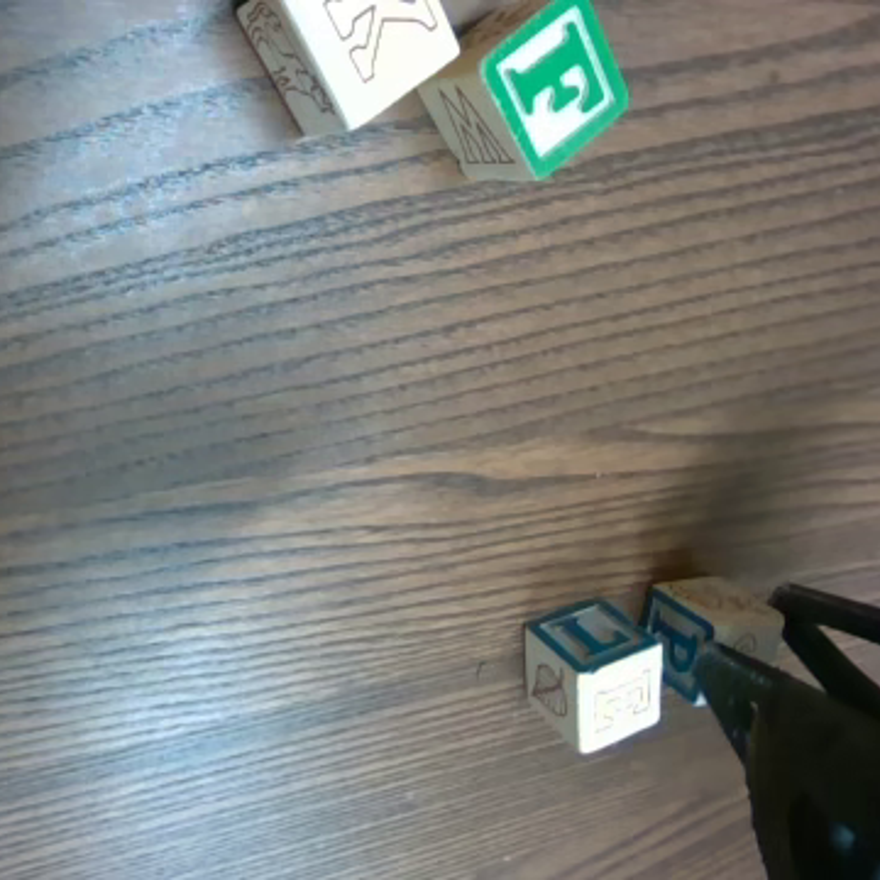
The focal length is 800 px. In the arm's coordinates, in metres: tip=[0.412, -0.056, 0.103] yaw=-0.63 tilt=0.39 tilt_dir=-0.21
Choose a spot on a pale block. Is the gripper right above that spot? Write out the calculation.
Pale block: pixel (529, 96)
Spot straight below the gripper: (159, 452)
Offset right in the picture ≈ 0.077 m
Offset up in the picture ≈ 0.082 m
Picture right, in the arm's axes = (cos(yaw), sin(yaw)) = (cos(-0.63), sin(-0.63)) = (0.808, -0.589)
Picture up, in the arm's axes = (-sin(yaw), cos(yaw)) = (0.589, 0.808)
Move = offset right × picture right + offset up × picture up = 0.077 × (0.808, -0.589) + 0.082 × (0.589, 0.808) = (0.111, 0.021) m
Goal = tip + move = (0.412, -0.056) + (0.111, 0.021) = (0.523, -0.035) m
Length of the move = √(0.111² + 0.021²) = 0.113 m
Lined up (within 0.02 m)? 0.113 ≥ 0.02, so no
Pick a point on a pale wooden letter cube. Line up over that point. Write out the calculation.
Pale wooden letter cube: pixel (595, 658)
Spot straight below the gripper: (159, 452)
Offset right in the picture ≈ 0.120 m
Offset up in the picture ≈ -0.068 m
Picture right, in the arm's axes = (cos(yaw), sin(yaw)) = (cos(-0.63), sin(-0.63)) = (0.808, -0.589)
Picture up, in the arm's axes = (-sin(yaw), cos(yaw)) = (0.589, 0.808)
Move = offset right × picture right + offset up × picture up = 0.120 × (0.808, -0.589) + (-0.068) × (0.589, 0.808) = (0.057, -0.126) m
Goal = tip + move = (0.412, -0.056) + (0.057, -0.126) = (0.469, -0.182) m
Length of the move = √(0.057² + (-0.126)²) = 0.138 m
Lined up already (within 0.02 m)? 0.138 ≥ 0.02, so no
